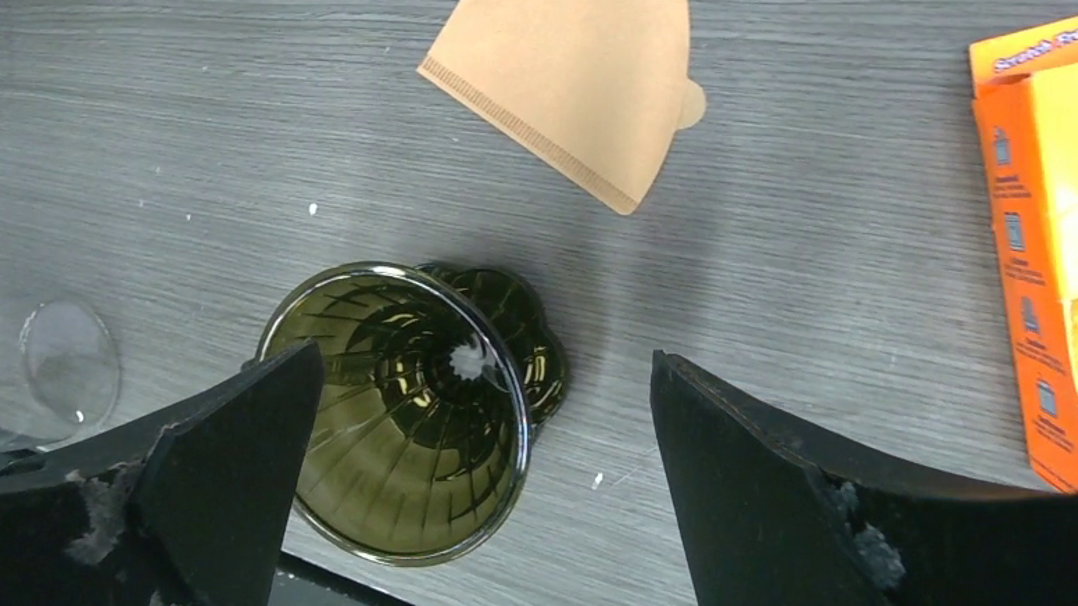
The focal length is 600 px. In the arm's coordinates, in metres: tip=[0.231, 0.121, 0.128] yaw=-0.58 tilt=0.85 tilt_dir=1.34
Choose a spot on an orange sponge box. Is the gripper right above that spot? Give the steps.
Orange sponge box: pixel (1023, 165)
Spot straight below the gripper: (582, 307)
Error right in the picture ≈ 0.137 m
Error up in the picture ≈ 0.053 m
Picture right, in the arm's axes = (cos(yaw), sin(yaw)) = (cos(-0.58), sin(-0.58)) = (0.836, -0.548)
Picture up, in the arm's axes = (-sin(yaw), cos(yaw)) = (0.548, 0.836)
Move = error right × picture right + error up × picture up = 0.137 × (0.836, -0.548) + 0.053 × (0.548, 0.836) = (0.144, -0.031) m
Goal = tip + move = (0.231, 0.121) + (0.144, -0.031) = (0.375, 0.090) m
Length of the move = √(0.144² + (-0.031)²) = 0.147 m
Lined up (within 0.02 m)? 0.147 ≥ 0.02, so no
